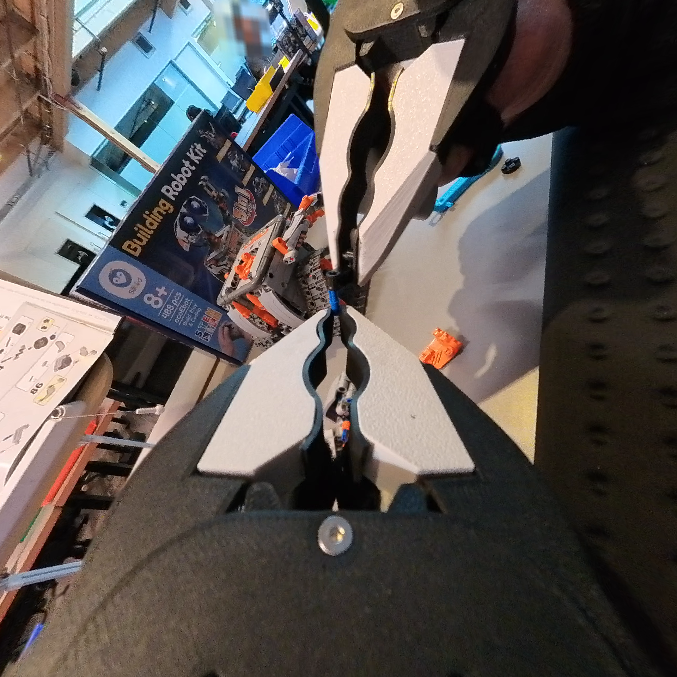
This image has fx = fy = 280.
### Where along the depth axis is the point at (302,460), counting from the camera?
0.069 metres

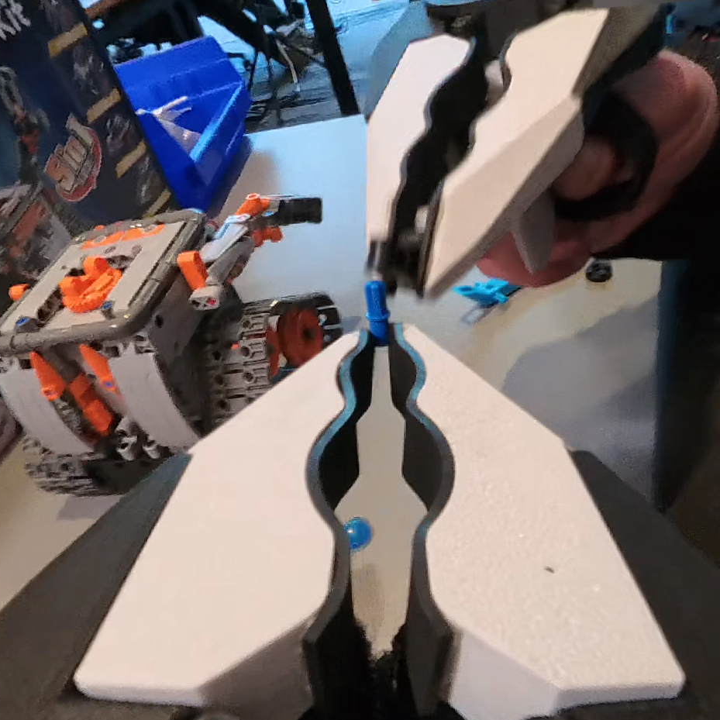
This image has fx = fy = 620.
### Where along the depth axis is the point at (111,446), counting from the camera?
0.329 metres

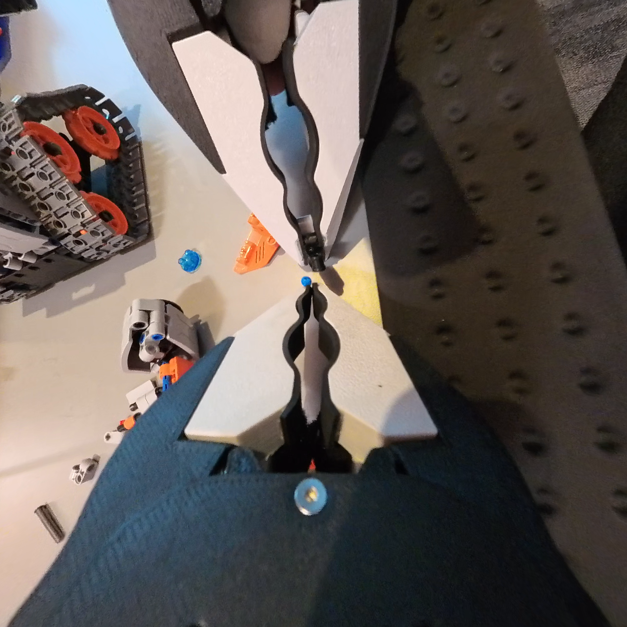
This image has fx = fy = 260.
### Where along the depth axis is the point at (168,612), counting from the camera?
0.037 metres

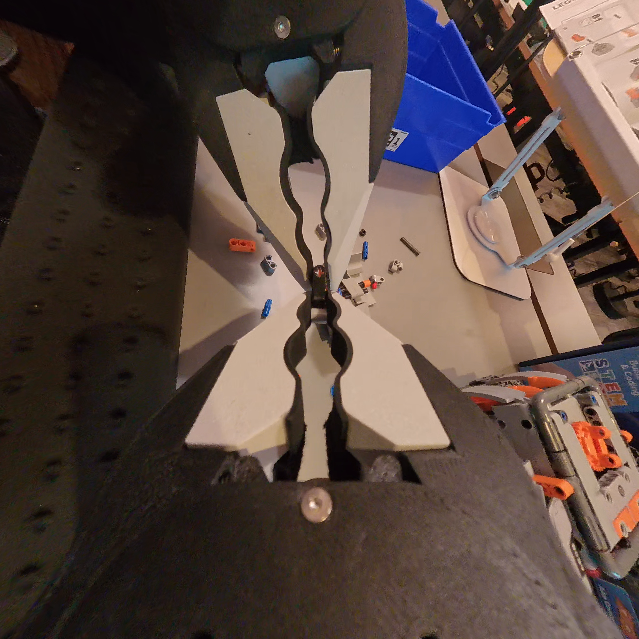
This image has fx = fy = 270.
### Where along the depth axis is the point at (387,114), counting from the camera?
0.112 metres

